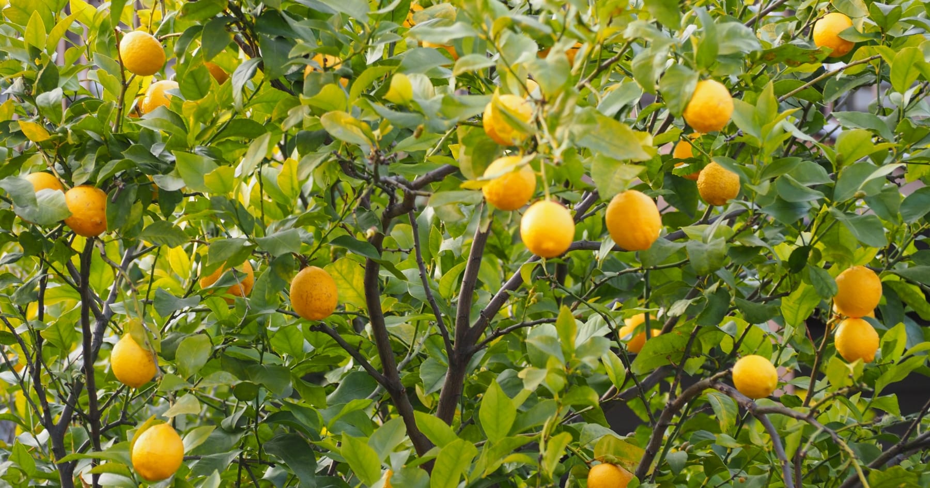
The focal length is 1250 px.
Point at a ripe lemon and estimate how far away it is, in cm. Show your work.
Pixel: (633, 220)
Edge pixels: (622, 192), (645, 249)
Apparent size = √((645 − 622)² + (249 − 192)²) = 61 px
Real size ≈ 7.1 cm
Depth = focal length × real size ÷ apparent size = 1250 × 7.1 ÷ 61 = 145.5 cm
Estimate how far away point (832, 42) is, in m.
1.902
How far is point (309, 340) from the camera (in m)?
1.987
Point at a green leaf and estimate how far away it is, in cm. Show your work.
Pixel: (608, 137)
Edge pixels: (576, 121), (651, 158)
Apparent size = √((651 − 576)² + (158 − 121)²) = 84 px
Real size ≈ 8.6 cm
Depth = focal length × real size ÷ apparent size = 1250 × 8.6 ÷ 84 = 128.0 cm
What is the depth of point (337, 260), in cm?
188.0
